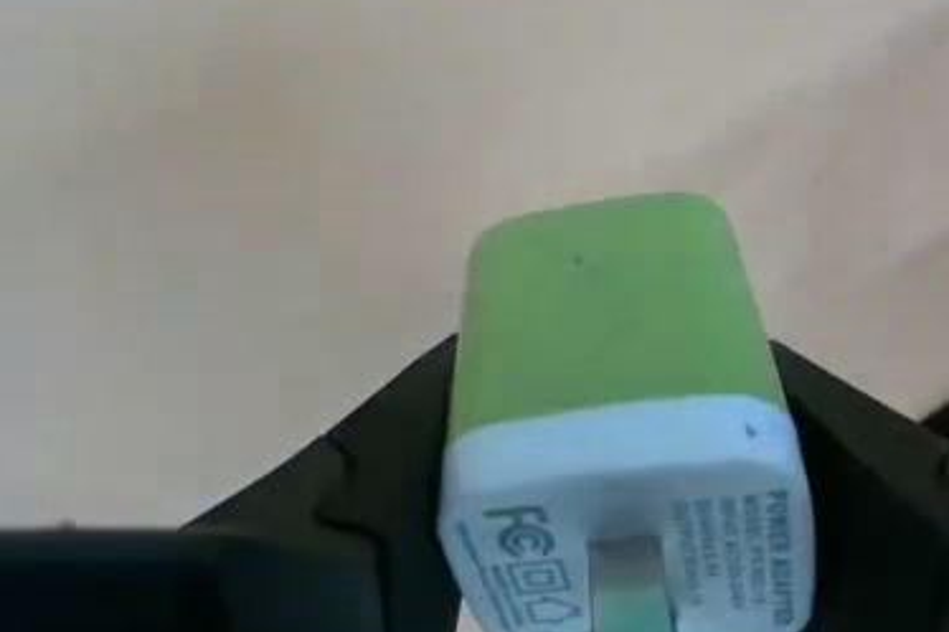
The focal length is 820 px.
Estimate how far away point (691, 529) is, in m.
0.07
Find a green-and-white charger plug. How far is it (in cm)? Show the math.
Pixel: (610, 412)
Edge pixels: (441, 476), (785, 408)
Size in pixels = sqrt((785 - 441)**2 + (476 - 408)**2) = 351 px
Real size ~ 3.0 cm
Distance from the camera = focal length * real size / size in pixels = 820 * 3.0 / 351 = 7.0 cm
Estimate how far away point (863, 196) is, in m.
0.17
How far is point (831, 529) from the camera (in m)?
0.07
